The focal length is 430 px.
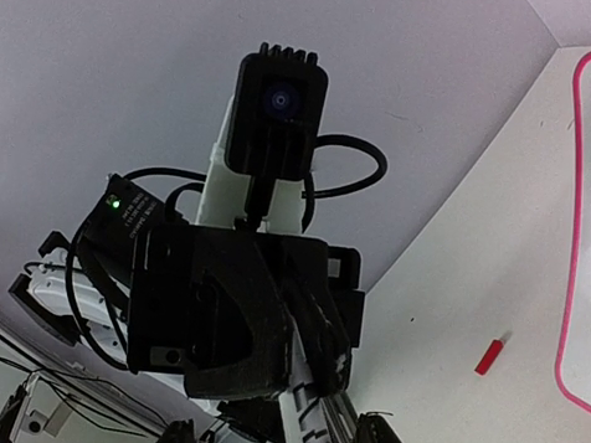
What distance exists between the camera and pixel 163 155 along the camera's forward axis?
0.600 metres

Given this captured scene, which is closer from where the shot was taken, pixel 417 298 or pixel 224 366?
pixel 224 366

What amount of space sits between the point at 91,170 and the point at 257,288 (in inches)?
21.70

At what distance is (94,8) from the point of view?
0.524 metres

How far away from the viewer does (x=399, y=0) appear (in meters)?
0.613

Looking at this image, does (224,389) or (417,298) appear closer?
(224,389)

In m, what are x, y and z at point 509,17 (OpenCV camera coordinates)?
(0.395, -0.371, 0.655)

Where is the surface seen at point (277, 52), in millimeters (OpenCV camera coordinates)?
(-7, -66, 159)

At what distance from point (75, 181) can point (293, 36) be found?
39.2 centimetres

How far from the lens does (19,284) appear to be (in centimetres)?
40.8

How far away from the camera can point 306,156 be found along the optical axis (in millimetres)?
174

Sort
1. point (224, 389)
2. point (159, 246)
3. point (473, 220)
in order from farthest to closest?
point (473, 220) → point (159, 246) → point (224, 389)

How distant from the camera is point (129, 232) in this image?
0.789 ft

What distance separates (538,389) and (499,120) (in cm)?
50.4

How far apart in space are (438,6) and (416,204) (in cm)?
33.9

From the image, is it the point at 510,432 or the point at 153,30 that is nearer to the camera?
the point at 510,432

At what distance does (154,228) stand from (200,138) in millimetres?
468

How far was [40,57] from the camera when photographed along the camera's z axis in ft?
1.717

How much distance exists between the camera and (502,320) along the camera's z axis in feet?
1.460

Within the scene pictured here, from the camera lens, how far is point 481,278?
1.695 ft

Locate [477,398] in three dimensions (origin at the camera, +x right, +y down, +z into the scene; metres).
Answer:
(0.195, 0.188, 0.402)

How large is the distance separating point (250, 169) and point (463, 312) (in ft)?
1.400

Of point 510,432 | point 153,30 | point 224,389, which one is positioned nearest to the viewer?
point 224,389
